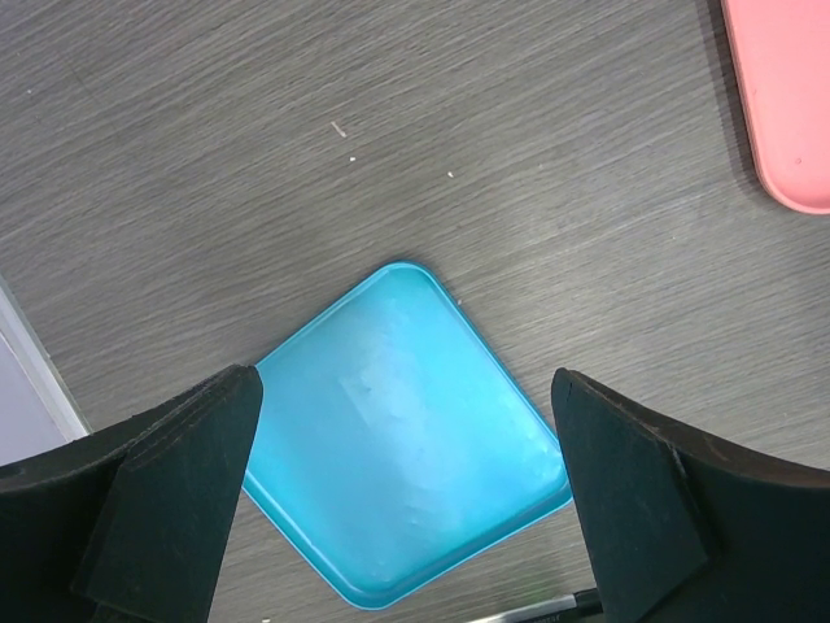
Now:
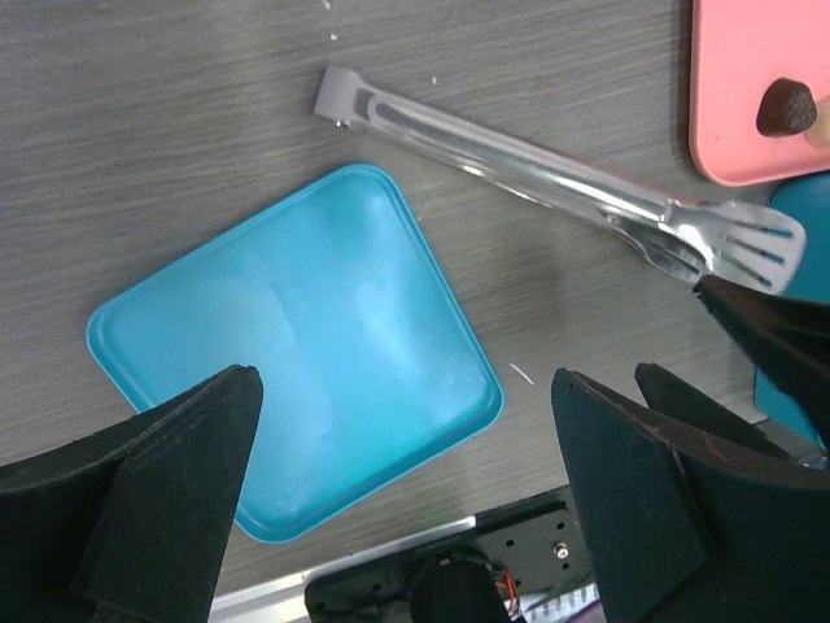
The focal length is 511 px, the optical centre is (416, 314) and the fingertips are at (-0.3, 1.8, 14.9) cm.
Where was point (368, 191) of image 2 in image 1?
[412, 284]
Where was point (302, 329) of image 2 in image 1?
[374, 412]
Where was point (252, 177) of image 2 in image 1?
[305, 289]
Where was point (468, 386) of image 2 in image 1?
[542, 462]
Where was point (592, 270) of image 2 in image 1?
[662, 329]
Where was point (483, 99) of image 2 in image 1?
[502, 180]
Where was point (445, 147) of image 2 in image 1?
[472, 233]
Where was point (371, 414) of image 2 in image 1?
[447, 491]
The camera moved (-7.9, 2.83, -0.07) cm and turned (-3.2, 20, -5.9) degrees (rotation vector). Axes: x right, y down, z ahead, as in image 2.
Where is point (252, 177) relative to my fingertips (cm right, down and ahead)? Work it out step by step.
Same point in image 1: (305, 289)
Lens distortion: small
With the camera's turn undone = (305, 289) rotated by (3.2, -20, 5.9) degrees = (98, 231)
Parallax in x = 98 - 252 = -154 px
Pixels from centre = 98 - 416 = -318 px
Depth = (focal length * move right - pixels from centre * move ahead) / parallax = (511 * (-7.9) - (-318) * (-0.07)) / (-154) = (-4036.9 - 22.26) / (-154) = -4059.16 / (-154) = 26.4 cm
Right of the camera = (x - centre x) * depth / focal length = (252 - 416) * 26.4 / 511 = -8.5 cm
Down from the camera = (y - centre y) * depth / focal length = (177 - 314) * 26.4 / 511 = -7.1 cm
From the fingertips = (right, down, depth) - fingertips = (-8.5, -7.1, 26.4) - (-0.3, 1.8, 14.9) = (-8.2, -8.9, 11.5) cm
Between the fingers? no
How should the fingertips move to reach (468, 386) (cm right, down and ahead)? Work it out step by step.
Same point in image 1: (542, 462)
Lens distortion: small
With the camera's turn undone = (542, 462) rotated by (3.2, -20, 5.9) degrees = (347, 432)
Parallax in x = 347 - 468 = -121 px
Pixels from centre = 347 - 416 = -69 px
Depth = (focal length * move right - pixels from centre * move ahead) / parallax = (511 * (-7.9) - (-69) * (-0.07)) / (-121) = (-4036.9 - 4.83) / (-121) = -4041.73 / (-121) = 33.4 cm
Right of the camera = (x - centre x) * depth / focal length = (468 - 416) * 33.4 / 511 = 3.4 cm
Down from the camera = (y - centre y) * depth / focal length = (386 - 314) * 33.4 / 511 = 4.7 cm
From the fingertips = (right, down, depth) - fingertips = (3.4, 4.7, 33.4) - (-0.3, 1.8, 14.9) = (3.7, 2.9, 18.5) cm
Between the fingers? no
